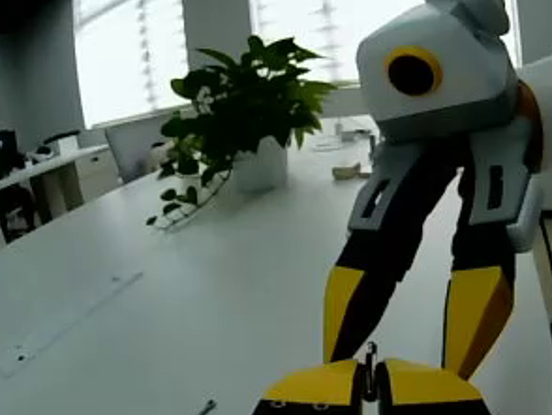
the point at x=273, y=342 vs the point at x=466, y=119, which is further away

The point at x=273, y=342.

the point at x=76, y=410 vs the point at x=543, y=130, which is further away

The point at x=76, y=410.

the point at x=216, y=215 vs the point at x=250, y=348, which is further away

The point at x=216, y=215.

